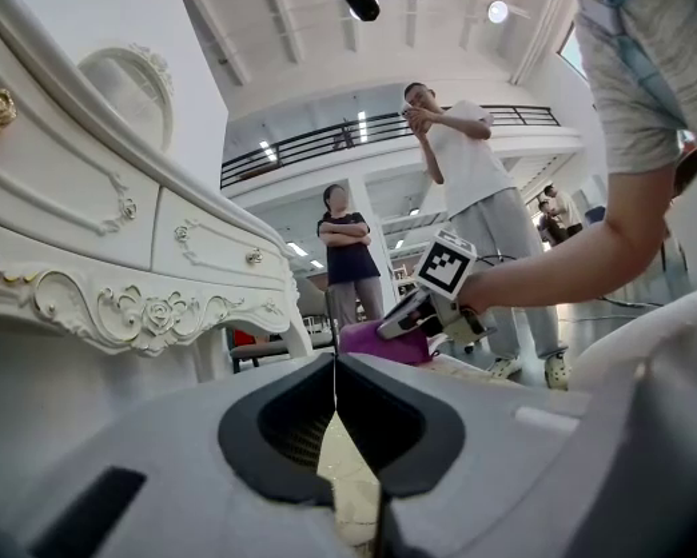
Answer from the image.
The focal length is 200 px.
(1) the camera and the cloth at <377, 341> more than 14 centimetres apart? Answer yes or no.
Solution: yes
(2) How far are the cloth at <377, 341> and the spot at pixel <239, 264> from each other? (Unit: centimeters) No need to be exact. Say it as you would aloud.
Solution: twenty-eight centimetres
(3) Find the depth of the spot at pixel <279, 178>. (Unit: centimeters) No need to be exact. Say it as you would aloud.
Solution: two hundred eighty-two centimetres
